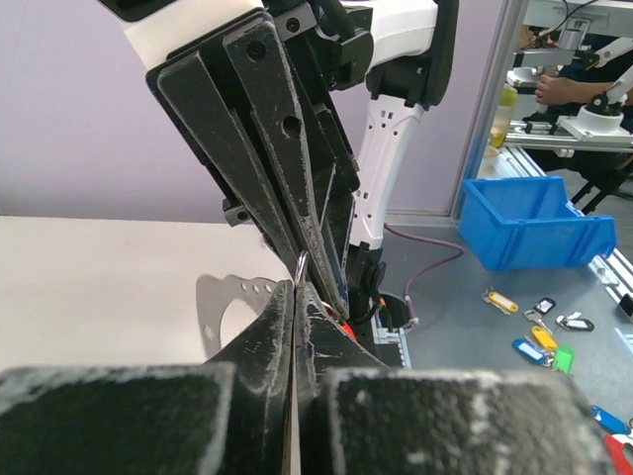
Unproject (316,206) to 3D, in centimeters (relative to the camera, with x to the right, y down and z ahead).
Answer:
(0.0, -1.4, 19.2)

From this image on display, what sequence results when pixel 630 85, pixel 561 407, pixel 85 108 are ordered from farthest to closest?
1. pixel 630 85
2. pixel 85 108
3. pixel 561 407

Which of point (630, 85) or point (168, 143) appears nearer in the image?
point (168, 143)

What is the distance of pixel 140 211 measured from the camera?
91.6 cm

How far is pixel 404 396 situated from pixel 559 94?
4.911 ft

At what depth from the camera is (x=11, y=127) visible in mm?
801

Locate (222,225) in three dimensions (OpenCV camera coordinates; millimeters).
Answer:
(-194, -25, 863)

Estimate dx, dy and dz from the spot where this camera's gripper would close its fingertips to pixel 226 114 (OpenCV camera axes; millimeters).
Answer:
(-30, -69, 23)

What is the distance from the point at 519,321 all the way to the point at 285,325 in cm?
67.1

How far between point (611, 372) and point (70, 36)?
3.275 ft

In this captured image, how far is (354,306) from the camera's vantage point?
618mm

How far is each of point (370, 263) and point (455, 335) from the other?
7.60 inches

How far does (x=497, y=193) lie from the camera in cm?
83.9

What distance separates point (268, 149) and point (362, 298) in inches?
18.30

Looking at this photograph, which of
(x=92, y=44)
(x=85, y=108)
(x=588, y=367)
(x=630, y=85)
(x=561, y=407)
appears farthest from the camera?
(x=630, y=85)

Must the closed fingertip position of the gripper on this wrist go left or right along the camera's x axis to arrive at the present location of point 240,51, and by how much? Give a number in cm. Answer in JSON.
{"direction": "left", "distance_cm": 2.2}

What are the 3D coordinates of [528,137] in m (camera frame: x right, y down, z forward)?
(0.627, -0.298, 1.280)

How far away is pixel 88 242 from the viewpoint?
0.79 metres

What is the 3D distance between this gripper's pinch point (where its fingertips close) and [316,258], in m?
0.02

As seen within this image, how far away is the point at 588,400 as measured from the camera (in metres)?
0.57

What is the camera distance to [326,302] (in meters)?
0.17

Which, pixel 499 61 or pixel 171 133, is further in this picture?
pixel 171 133

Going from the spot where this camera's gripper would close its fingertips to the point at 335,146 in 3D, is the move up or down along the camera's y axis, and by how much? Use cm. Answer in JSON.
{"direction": "up", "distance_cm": 6.3}

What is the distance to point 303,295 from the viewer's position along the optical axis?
0.13m

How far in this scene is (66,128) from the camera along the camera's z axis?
0.81 metres

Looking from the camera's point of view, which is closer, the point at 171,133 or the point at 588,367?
the point at 588,367

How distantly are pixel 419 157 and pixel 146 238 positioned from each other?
1.838 feet
